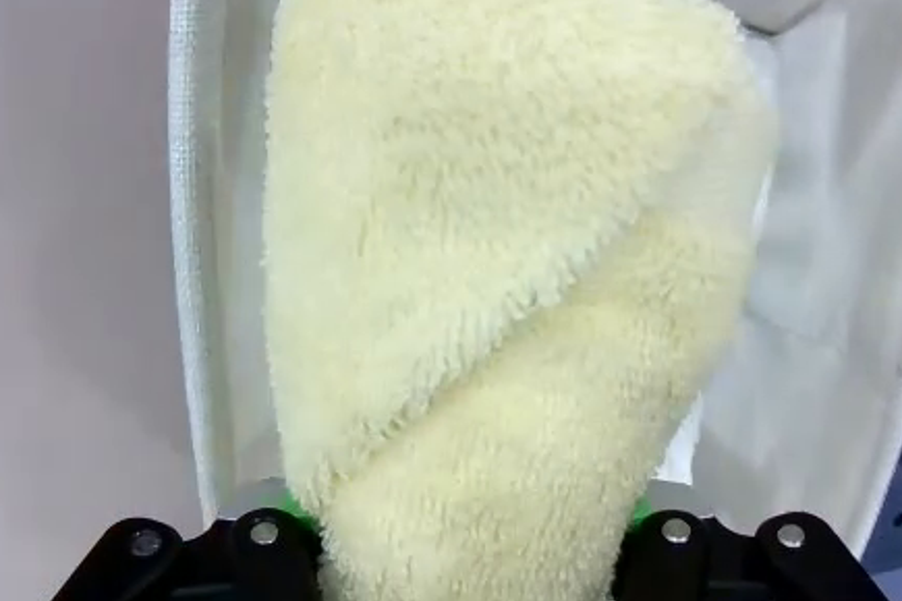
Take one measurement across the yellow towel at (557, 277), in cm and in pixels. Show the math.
Real span ≈ 7.2 cm
Endpoints: (263, 262), (747, 287)
Apparent span = √((747 − 263)² + (287 − 262)²) = 485 px
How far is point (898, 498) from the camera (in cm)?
114.3
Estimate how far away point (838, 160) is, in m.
0.252
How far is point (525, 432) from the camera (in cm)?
9.7
